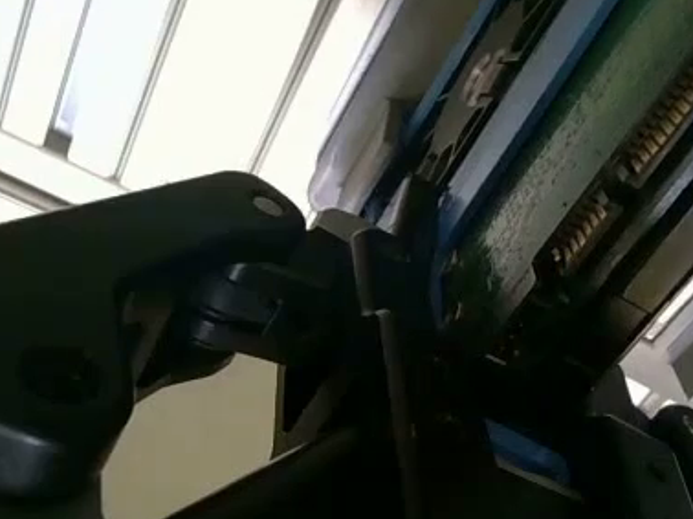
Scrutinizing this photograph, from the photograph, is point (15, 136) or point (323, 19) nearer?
point (323, 19)

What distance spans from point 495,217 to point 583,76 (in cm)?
2.6

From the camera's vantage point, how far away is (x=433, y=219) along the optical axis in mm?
138

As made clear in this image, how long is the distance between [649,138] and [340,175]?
14.3 centimetres

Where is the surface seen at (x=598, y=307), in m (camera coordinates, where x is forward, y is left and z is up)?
(0.102, -0.037, -0.007)

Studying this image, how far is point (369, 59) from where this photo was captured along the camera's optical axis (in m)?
0.222

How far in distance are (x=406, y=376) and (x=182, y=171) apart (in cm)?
18.4

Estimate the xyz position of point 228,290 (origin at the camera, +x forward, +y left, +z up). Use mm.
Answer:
(106, 17, -4)

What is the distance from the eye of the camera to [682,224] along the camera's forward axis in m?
0.095

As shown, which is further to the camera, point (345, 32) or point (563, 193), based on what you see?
point (345, 32)

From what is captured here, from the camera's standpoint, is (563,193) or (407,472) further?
(563,193)

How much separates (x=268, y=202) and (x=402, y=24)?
0.369 feet

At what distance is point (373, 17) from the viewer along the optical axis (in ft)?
0.727

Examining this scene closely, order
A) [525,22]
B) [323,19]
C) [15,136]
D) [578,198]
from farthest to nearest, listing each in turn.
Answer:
[15,136]
[323,19]
[525,22]
[578,198]

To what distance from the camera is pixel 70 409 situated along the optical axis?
0.071 metres

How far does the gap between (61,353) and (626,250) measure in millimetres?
72

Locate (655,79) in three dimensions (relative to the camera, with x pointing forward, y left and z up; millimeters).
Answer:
(93, -41, 24)

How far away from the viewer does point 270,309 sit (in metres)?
0.109

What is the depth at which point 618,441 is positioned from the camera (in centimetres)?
9.6

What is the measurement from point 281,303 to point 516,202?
0.133ft

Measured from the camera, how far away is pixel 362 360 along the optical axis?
98mm

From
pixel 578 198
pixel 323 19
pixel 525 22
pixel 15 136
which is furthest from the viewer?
pixel 15 136

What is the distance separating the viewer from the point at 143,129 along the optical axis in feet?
0.826
